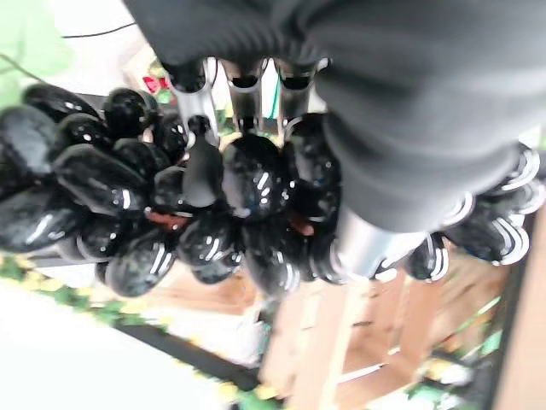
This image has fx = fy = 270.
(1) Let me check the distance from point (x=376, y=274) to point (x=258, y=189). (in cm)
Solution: ~5 cm.
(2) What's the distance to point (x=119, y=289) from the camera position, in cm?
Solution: ~10 cm.
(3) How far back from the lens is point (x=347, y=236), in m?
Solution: ~0.08 m.
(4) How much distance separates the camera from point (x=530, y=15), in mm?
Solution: ~37 mm.
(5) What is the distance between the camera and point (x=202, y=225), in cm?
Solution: ~10 cm.
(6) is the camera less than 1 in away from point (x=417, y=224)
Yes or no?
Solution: No.
